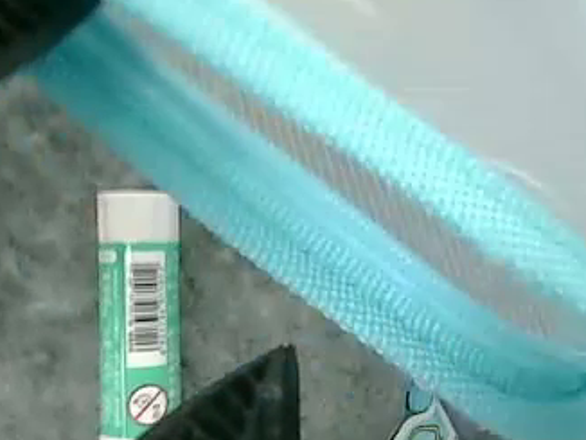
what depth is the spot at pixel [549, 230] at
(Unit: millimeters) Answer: The distance between the lens and the spot at pixel [549, 230] is 105 mm.
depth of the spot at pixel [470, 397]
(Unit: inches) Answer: The spot at pixel [470, 397] appears at a camera distance of 4.9 in.
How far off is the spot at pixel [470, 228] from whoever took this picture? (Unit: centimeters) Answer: The spot at pixel [470, 228] lies at roughly 10.3 cm from the camera.
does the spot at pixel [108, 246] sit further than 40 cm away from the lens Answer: nope
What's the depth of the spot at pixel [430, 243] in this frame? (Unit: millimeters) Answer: Along the camera's viewing axis, the spot at pixel [430, 243] is 123 mm out.
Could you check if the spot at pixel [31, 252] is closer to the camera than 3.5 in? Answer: nope
